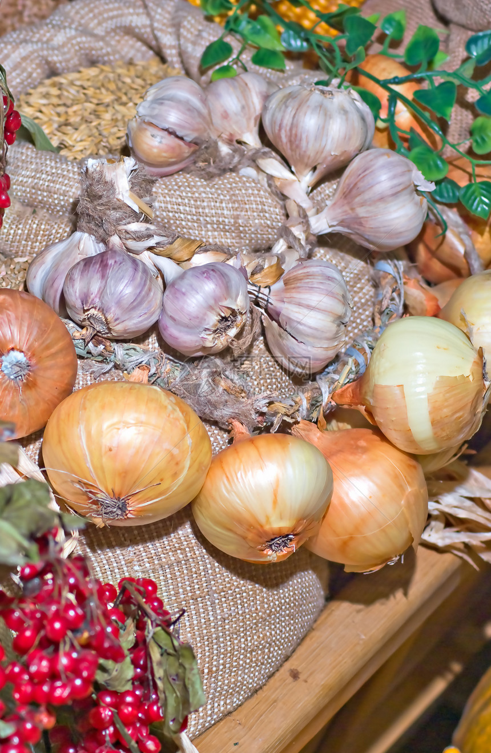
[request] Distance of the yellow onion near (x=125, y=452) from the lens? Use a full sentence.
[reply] Relative to the camera, the yellow onion near (x=125, y=452) sits at a depth of 37.1cm.
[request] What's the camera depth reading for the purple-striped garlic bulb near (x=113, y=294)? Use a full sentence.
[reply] From the viewpoint of this photo, the purple-striped garlic bulb near (x=113, y=294) is 40.5cm away.
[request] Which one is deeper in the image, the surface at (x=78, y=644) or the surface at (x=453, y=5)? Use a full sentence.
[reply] Measured from the camera, the farther of the surface at (x=453, y=5) and the surface at (x=78, y=644) is the surface at (x=453, y=5).
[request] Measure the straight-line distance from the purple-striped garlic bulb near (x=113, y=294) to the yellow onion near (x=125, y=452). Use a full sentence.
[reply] The real-world distance between the purple-striped garlic bulb near (x=113, y=294) and the yellow onion near (x=125, y=452) is approximately 8.9cm.
